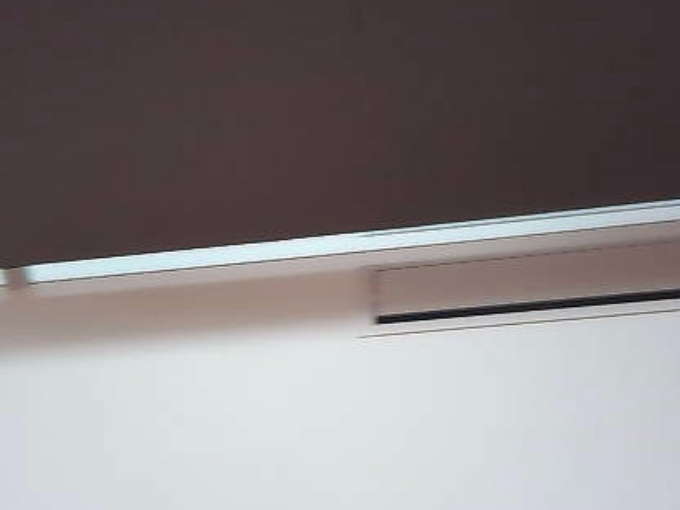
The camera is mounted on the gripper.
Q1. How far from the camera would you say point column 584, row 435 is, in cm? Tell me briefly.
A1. Point column 584, row 435 is at a depth of 38 centimetres.

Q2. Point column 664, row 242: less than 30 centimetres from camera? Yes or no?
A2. No

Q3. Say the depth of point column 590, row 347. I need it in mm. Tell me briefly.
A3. Point column 590, row 347 appears at a camera distance of 457 millimetres.

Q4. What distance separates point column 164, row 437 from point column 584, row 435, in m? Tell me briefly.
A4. The Euclidean distance from point column 164, row 437 to point column 584, row 435 measures 0.23 metres.

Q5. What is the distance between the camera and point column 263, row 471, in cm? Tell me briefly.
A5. Point column 263, row 471 lies at roughly 38 centimetres from the camera.

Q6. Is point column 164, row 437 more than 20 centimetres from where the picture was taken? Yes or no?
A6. Yes

